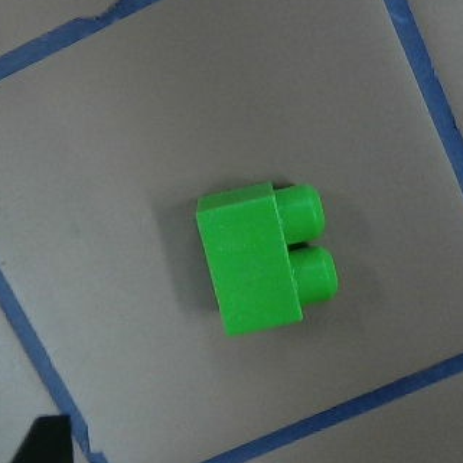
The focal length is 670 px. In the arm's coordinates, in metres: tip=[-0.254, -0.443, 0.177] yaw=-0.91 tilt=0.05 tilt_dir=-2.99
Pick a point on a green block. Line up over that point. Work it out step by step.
Green block: at (257, 258)
Spot straight below the gripper: (257, 260)
Error right in the image ≈ 0.000 m
Error up in the image ≈ 0.000 m
Image right, in the arm's axes = (cos(yaw), sin(yaw)) = (cos(-0.91), sin(-0.91)) = (0.614, -0.790)
Image up, in the arm's axes = (-sin(yaw), cos(yaw)) = (0.790, 0.614)
Move = error right × image right + error up × image up = 0.000 × (0.614, -0.790) + 0.000 × (0.790, 0.614) = (0.000, 0.000) m
Target = tip + move = (-0.254, -0.443) + (0.000, 0.000) = (-0.254, -0.443) m
Distance to move = √(0.000² + 0.000²) = 0.000 m
Lined up before the move (within 0.02 m)? 0.000 < 0.02, so yes
